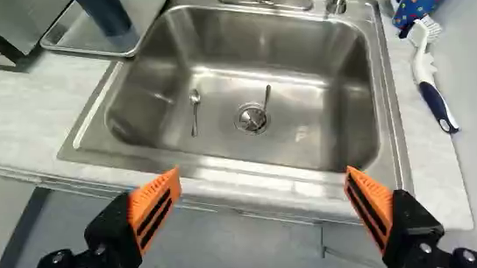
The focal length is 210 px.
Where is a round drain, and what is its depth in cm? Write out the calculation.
Position in the image: (251, 120)
Edge pixels: (237, 112), (267, 125)
Size in the image = √((267 − 237)² + (125 − 112)²) = 33 px
Physical size ≈ 10.3 cm
Depth = focal length × physical size / size in the image = 210 × 10.3 / 33 = 65.5 cm
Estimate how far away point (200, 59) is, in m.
0.694
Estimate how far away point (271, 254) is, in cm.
103.4
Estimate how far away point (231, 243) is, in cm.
104.8
